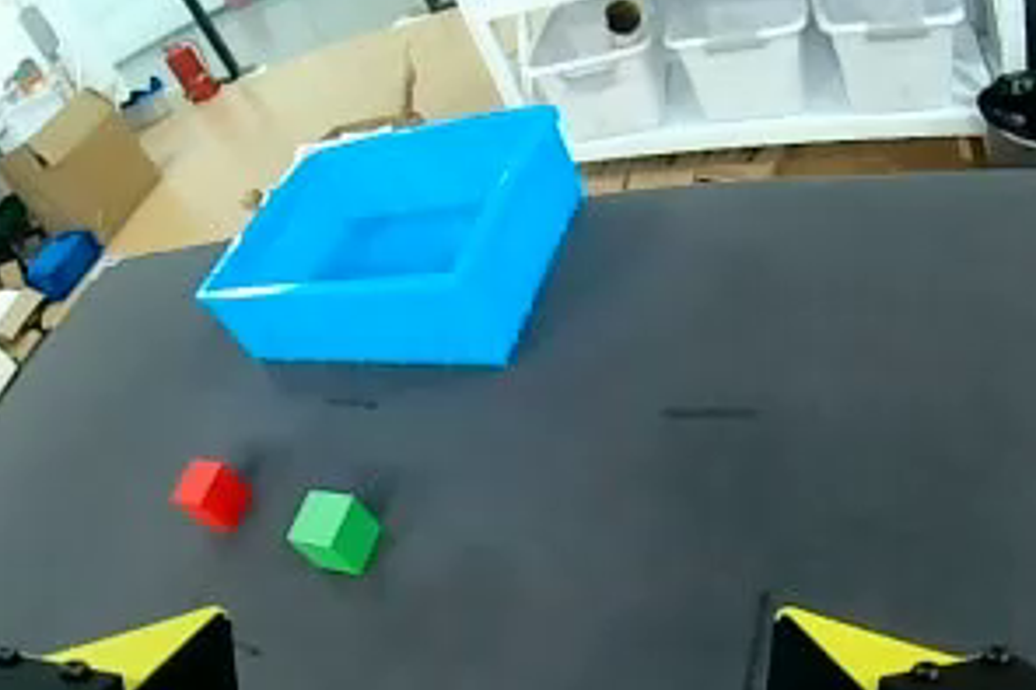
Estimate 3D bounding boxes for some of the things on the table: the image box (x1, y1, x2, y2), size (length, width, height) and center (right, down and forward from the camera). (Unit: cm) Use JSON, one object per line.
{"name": "green cube", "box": [287, 490, 382, 574], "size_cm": [3.5, 3.3, 2.7], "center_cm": [-9.0, 9.6, 35.7]}

